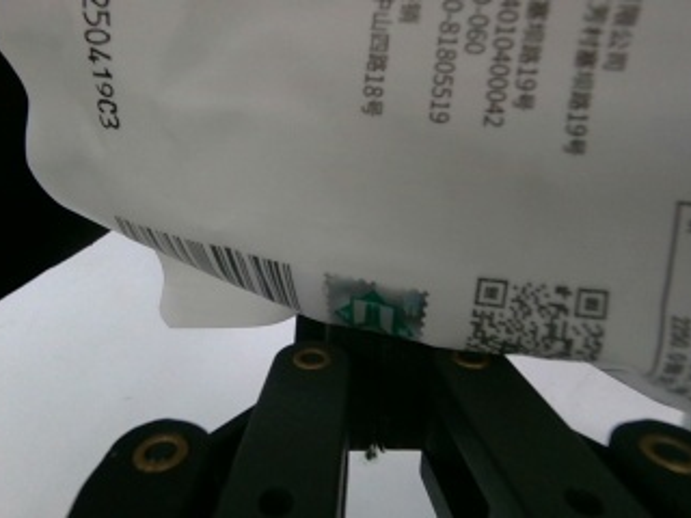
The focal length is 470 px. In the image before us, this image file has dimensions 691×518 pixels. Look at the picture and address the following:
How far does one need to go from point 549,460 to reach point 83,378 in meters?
0.268

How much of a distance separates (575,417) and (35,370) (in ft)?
0.940

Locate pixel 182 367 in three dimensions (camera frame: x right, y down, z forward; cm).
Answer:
(-8.6, 5.7, 24.2)

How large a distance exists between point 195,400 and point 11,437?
10.4 centimetres

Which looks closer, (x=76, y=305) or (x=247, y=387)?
(x=247, y=387)

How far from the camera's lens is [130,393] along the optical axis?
237 mm

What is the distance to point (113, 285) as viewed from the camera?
12.72 inches

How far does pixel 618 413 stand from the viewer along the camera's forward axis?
0.558 ft

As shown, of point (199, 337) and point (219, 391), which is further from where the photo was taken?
point (199, 337)

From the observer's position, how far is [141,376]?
24.5 cm

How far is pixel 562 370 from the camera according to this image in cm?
18.9

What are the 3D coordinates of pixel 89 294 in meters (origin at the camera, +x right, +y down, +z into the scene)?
(-0.180, 0.025, 0.321)

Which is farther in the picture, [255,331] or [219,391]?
[255,331]

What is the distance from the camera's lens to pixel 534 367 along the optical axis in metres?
0.193

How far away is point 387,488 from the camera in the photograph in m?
0.169

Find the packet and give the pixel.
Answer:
[409, 162]

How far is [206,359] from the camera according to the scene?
24.3cm

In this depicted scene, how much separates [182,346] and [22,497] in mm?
96
